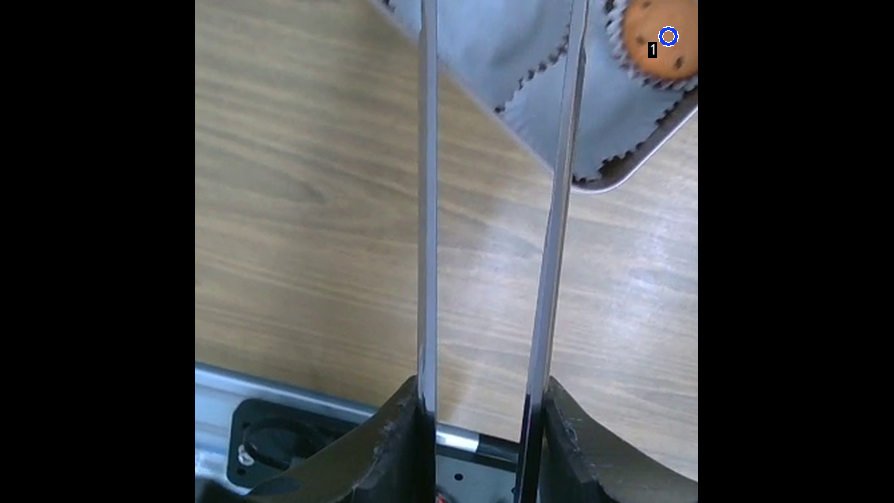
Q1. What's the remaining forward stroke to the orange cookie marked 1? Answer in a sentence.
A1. Along the gripper's pointing direction, the orange cookie marked 1 lies ahead of the fingertips by 15.1 cm.

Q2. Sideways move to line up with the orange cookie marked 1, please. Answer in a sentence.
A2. The lateral shift required before the jaws line up with the orange cookie marked 1 is 7.9 cm right.

